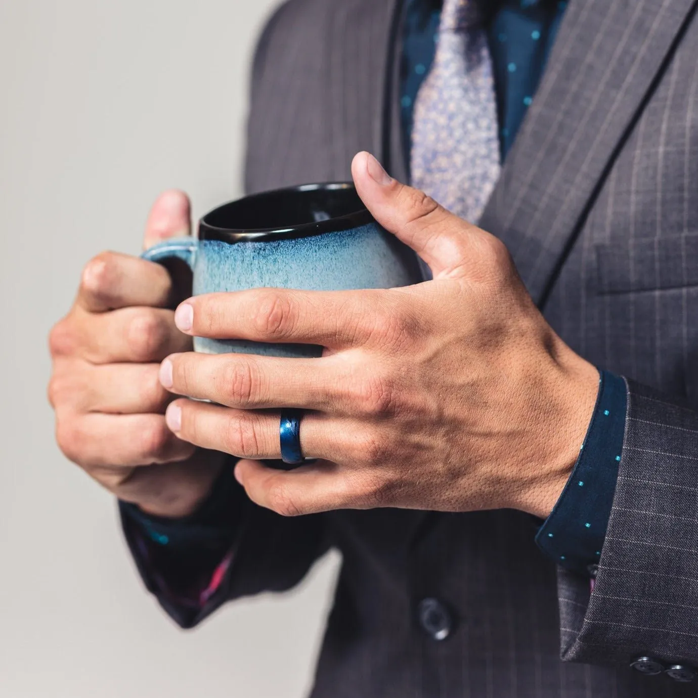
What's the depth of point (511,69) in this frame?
61.4 centimeters
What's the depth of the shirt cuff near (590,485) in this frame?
45.9 centimeters
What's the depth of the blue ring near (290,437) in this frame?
42.9 centimeters
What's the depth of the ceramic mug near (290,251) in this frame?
41.0 centimeters
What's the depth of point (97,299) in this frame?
49.8 centimeters
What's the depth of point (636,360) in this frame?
54.4 centimeters
